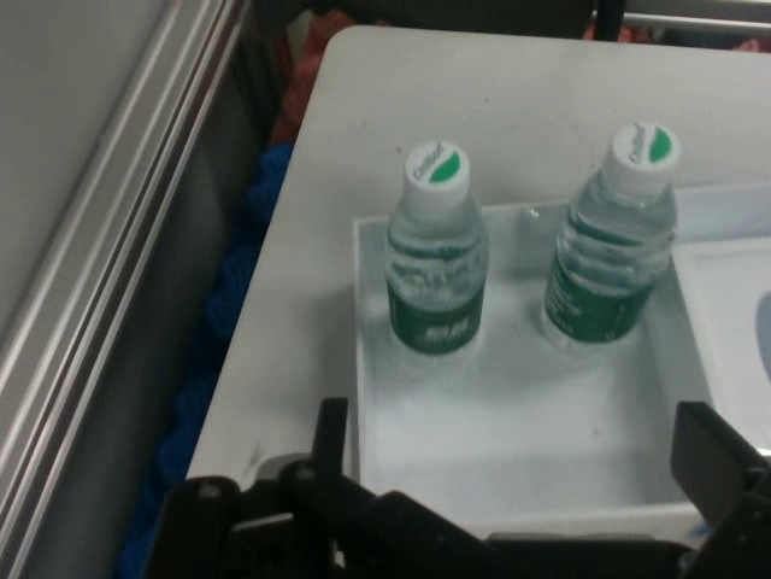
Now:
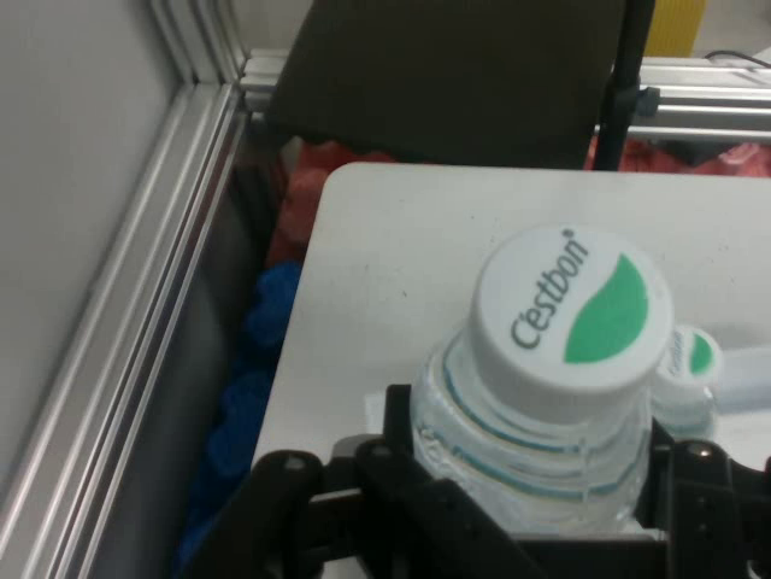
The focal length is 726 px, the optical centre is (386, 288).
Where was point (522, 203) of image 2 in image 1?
[519, 69]
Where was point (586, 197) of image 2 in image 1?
[582, 64]
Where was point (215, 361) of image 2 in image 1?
[216, 235]
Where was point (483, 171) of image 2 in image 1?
[483, 39]
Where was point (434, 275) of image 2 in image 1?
[428, 135]
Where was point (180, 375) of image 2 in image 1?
[181, 241]
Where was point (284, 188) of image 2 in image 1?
[289, 72]
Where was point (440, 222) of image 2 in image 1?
[437, 86]
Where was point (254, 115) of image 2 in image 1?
out of view
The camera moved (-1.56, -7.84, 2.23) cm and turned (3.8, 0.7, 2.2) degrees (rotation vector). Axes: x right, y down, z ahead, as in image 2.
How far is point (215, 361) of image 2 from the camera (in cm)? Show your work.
Same point in image 1: (216, 235)
Lens distortion: small
With the camera's turn undone = (216, 235) rotated by (-3.8, -0.7, -2.2) degrees = (206, 290)
Shift in y = 290 - 361 = -71 px
Pixels from centre = 290 - 288 = 2 px
Depth = (focal length * move down - pixels from centre * move ahead) / shift = (726 * (-7.84) - 2 * 2.23) / (-71) = (-5691.84 - 4.46) / (-71) = -5696.3 / (-71) = 80.2 cm
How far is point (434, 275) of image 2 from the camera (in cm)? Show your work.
Same point in image 1: (428, 135)
Lens distortion: small
With the camera's turn undone = (428, 135) rotated by (-3.8, -0.7, -2.2) degrees = (414, 183)
Shift in y = 183 - 275 = -92 px
Pixels from centre = 183 - 288 = -105 px
Depth = (focal length * move down - pixels from centre * move ahead) / shift = (726 * (-7.84) - (-105) * 2.23) / (-92) = (-5691.84 - (-234.15)) / (-92) = -5457.69 / (-92) = 59.3 cm
